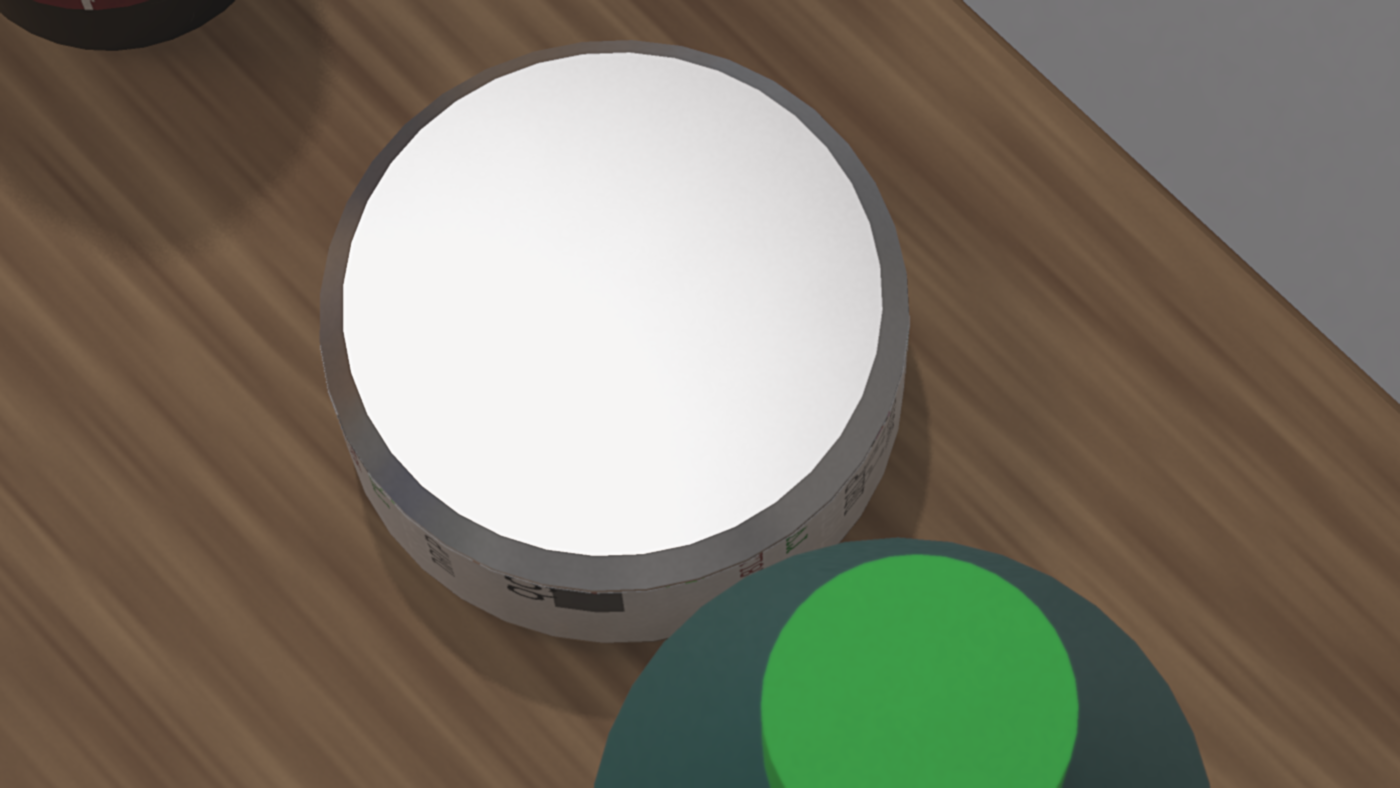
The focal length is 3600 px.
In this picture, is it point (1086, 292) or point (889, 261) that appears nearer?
point (889, 261)

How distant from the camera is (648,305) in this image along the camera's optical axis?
0.514 metres

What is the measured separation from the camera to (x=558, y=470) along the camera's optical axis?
50.6 centimetres

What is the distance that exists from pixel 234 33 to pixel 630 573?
0.404 ft

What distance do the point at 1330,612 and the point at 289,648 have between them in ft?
0.506

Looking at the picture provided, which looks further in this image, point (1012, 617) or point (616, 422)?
point (616, 422)

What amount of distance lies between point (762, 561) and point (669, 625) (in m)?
0.021

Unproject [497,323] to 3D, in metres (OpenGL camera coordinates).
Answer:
(-0.029, 0.010, -0.514)

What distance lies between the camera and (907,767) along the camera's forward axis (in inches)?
13.38

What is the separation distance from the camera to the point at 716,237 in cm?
51.7

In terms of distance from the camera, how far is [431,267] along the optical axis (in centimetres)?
51.7

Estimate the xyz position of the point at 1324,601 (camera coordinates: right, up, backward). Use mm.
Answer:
(92, -31, -533)

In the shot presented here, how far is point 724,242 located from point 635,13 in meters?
0.066

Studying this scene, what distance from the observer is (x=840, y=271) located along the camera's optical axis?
1.690ft

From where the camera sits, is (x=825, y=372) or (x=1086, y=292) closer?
(x=825, y=372)

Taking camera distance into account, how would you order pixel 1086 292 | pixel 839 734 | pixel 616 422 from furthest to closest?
pixel 1086 292
pixel 616 422
pixel 839 734

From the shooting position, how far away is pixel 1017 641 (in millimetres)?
344

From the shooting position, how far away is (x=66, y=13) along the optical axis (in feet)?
1.826

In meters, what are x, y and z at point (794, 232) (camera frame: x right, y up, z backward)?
(0.014, 0.023, -0.517)

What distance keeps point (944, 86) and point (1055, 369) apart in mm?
50

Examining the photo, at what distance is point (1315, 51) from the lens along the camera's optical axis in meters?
1.440

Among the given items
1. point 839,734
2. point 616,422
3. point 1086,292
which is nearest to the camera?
point 839,734
